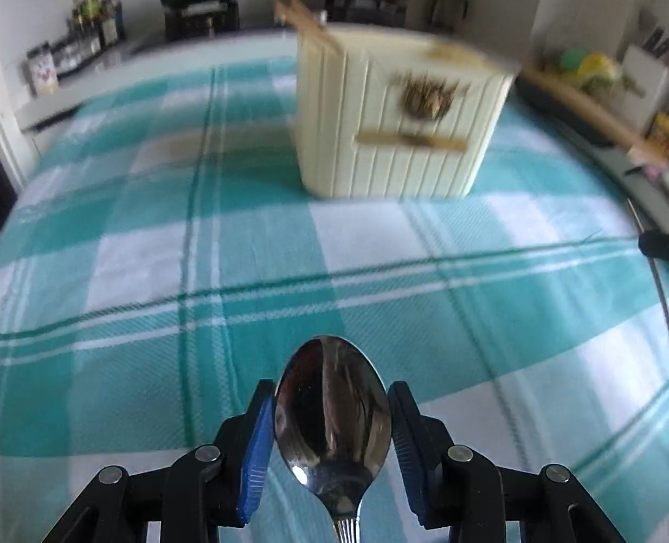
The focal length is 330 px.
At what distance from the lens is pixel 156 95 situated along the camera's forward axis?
43.8 cm

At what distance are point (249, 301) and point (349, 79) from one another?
0.157 metres

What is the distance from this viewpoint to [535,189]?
33.1cm

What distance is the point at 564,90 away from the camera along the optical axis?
19.18 inches

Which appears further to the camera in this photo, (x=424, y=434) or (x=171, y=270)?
(x=171, y=270)

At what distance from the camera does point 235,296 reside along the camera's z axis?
0.204 metres

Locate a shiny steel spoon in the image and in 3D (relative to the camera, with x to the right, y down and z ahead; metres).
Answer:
[332, 424], at (-0.001, 0.046, 0.094)

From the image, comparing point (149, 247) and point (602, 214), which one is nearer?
point (149, 247)

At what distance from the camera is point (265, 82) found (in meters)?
0.463

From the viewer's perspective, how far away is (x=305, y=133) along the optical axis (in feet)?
0.842

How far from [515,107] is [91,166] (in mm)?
704

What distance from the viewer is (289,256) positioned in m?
0.229

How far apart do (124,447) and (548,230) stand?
384 mm

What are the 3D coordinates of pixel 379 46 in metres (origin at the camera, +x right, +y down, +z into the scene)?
(0.044, -0.225, 0.276)

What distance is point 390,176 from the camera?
0.262 metres

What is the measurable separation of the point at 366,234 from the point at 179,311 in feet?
0.469

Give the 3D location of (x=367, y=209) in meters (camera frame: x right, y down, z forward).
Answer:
(0.027, -0.051, 0.269)

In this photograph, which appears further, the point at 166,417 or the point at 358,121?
the point at 358,121
